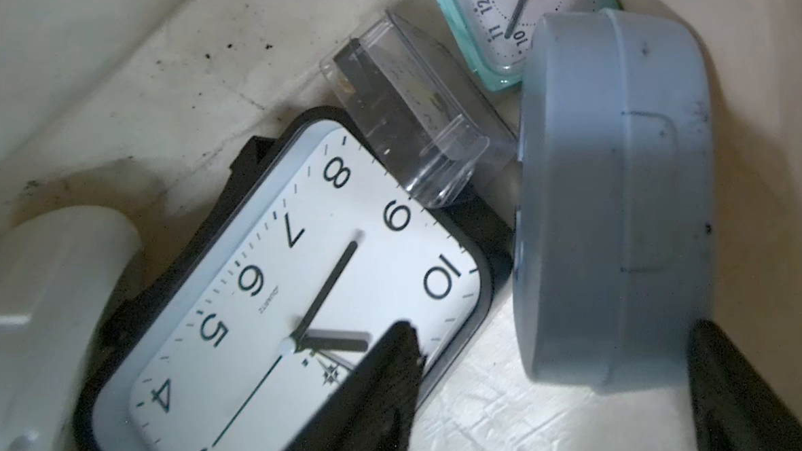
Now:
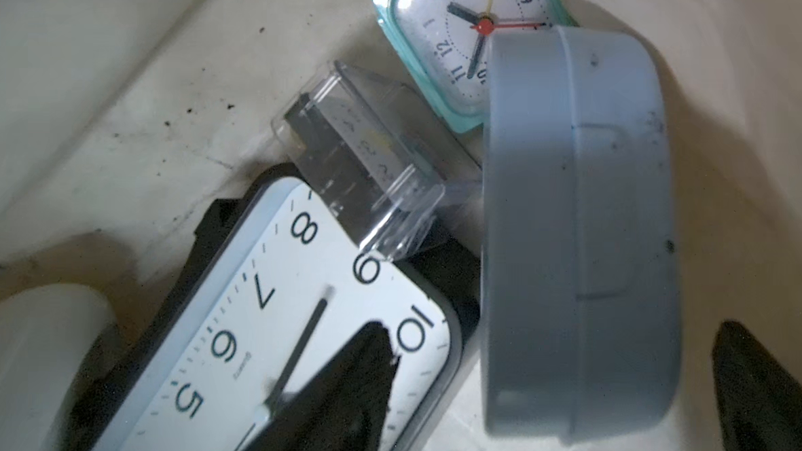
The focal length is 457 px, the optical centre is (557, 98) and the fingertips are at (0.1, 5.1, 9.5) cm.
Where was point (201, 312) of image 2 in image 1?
[230, 246]
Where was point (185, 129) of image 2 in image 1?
[224, 64]
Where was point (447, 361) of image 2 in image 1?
[474, 310]
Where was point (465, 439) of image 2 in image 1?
[483, 385]
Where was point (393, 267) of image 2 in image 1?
[427, 216]
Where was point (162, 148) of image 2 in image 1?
[200, 81]
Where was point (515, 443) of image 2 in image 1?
[539, 388]
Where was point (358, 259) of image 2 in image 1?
[389, 207]
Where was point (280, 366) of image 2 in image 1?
[306, 303]
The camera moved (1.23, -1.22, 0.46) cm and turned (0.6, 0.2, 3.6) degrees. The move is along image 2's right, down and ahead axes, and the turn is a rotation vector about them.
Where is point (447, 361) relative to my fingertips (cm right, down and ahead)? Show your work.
In image 1: (474, 310)
Lens distortion: small
Without the rotation = (474, 310) rotated by (-0.6, -0.2, -3.6) degrees = (486, 321)
Parallax in y = 321 - 361 = -40 px
Pixels from centre = 321 - 98 = 223 px
Depth = (focal length × move down - pixels from centre × move ahead) / parallax = (457 × (-1.22) - 223 × 0.46) / (-40) = (-557.54 - 102.58) / (-40) = -660.12 / (-40) = 16.5 cm
Right of the camera ≈ -4.0 cm
Down from the camera ≈ 8.9 cm
Offset = (right, down, depth) - fingertips = (-4.0, 8.9, 16.5) - (0.1, 5.1, 9.5) = (-4.1, 3.8, 7.0) cm
Between the fingers? no
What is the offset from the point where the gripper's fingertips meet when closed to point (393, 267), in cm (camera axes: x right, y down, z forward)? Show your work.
In image 1: (427, 216)
Lens distortion: small
Without the rotation = (427, 216) rotated by (-0.6, -0.2, -3.6) degrees = (433, 229)
Parallax in x = 433 - 393 = 40 px
Pixels from centre = 433 - 557 = -124 px
Depth = (focal length × move right - pixels from centre × move ahead) / parallax = (457 × 1.23 - (-124) × 0.46) / 40 = (562.11 - (-57.04)) / 40 = 619.15 / 40 = 15.5 cm
Right of the camera ≈ -5.6 cm
Down from the camera ≈ 5.4 cm
Offset = (right, down, depth) - fingertips = (-5.6, 5.4, 15.5) - (0.1, 5.1, 9.5) = (-5.7, 0.3, 6.0) cm
Between the fingers? no
